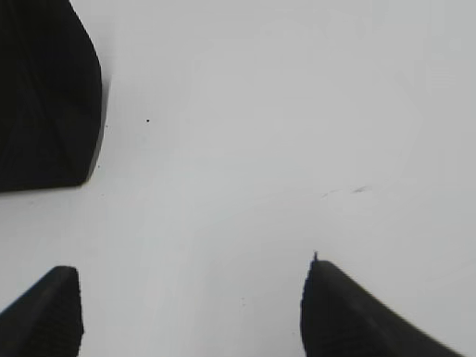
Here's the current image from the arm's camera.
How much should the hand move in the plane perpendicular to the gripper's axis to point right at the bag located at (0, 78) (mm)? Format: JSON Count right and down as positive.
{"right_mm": -143, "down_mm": -16}
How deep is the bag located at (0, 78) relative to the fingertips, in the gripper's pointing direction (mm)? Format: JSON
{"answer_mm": 267}
